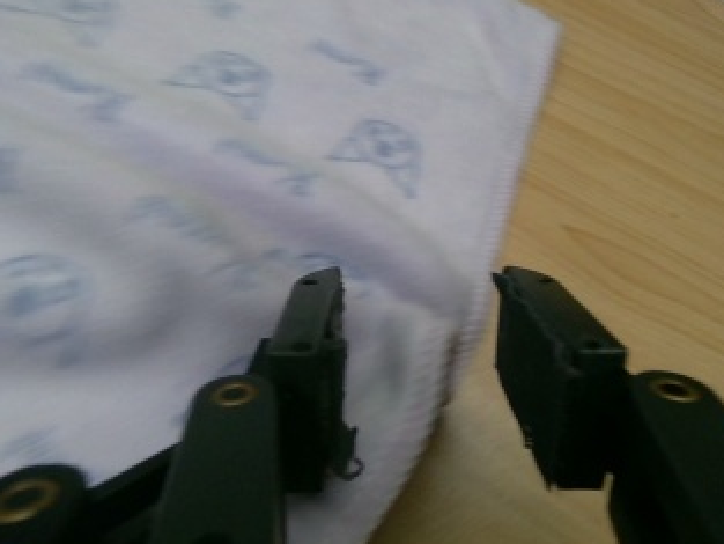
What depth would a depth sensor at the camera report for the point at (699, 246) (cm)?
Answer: 16.9 centimetres
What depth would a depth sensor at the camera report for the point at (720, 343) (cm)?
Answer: 15.2 centimetres
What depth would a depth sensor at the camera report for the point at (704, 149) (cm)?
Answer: 19.4 centimetres
